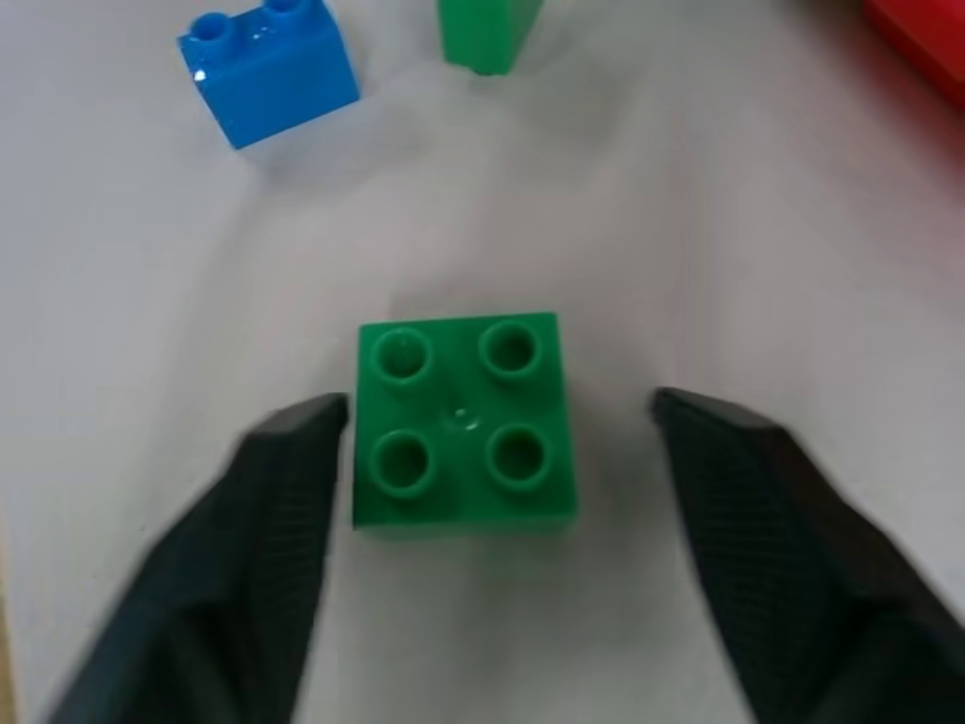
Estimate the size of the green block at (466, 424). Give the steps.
Actual size ~ 3.3 cm
Endpoints: (355, 429), (568, 420)
Size in the image = sqrt((568 - 355)**2 + (429 - 420)**2) = 213 px
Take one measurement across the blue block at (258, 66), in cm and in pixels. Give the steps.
Actual size ~ 3.3 cm
Endpoints: (199, 91), (340, 33)
Size in the image = sqrt((340 - 199)**2 + (91 - 33)**2) = 152 px
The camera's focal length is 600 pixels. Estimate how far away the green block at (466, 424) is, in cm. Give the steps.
Distance = focal length * actual size / size in the image = 600 * 3.3 / 213 = 9.3 cm
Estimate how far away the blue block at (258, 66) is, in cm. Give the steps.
Distance = focal length * actual size / size in the image = 600 * 3.3 / 152 = 13.0 cm
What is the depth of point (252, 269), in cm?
13.6
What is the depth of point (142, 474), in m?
0.12
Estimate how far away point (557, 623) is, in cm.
9.6
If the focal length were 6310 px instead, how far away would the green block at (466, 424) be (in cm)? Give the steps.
Distance = focal length * actual size / size in the image = 6310 * 3.3 / 213 = 97.8 cm
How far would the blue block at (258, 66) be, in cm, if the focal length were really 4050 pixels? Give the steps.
Distance = focal length * actual size / size in the image = 4050 * 3.3 / 152 = 87.9 cm
